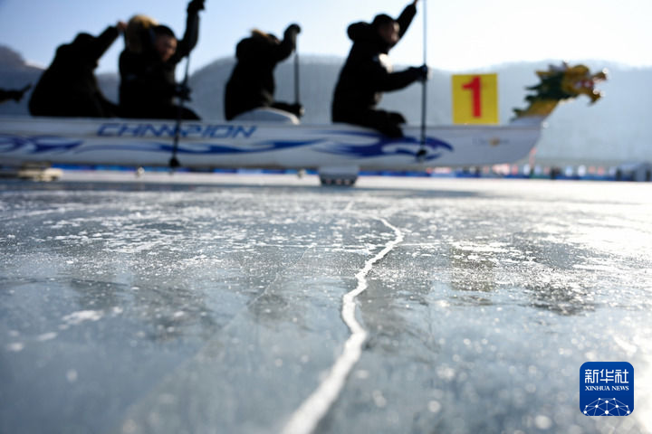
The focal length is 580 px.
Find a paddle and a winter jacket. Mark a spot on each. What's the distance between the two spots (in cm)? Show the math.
Paddle: pixel (178, 121), depth ≈ 435.2 cm
Winter jacket: pixel (369, 70), depth ≈ 420.4 cm
Gap in the image plane ≈ 144.6 cm
Depth gap = 435.2 - 420.4 = 14.8 cm
Distance = √(gap in the image plane² + depth gap²) = √(144.6² + 14.8²) = 145.4 cm
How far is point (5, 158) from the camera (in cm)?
442.0
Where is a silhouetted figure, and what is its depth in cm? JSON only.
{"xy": [75, 80], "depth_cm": 458.4}
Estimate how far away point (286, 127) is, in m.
4.350
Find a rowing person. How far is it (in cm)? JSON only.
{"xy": [260, 78], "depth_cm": 458.1}
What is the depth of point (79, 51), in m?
4.553
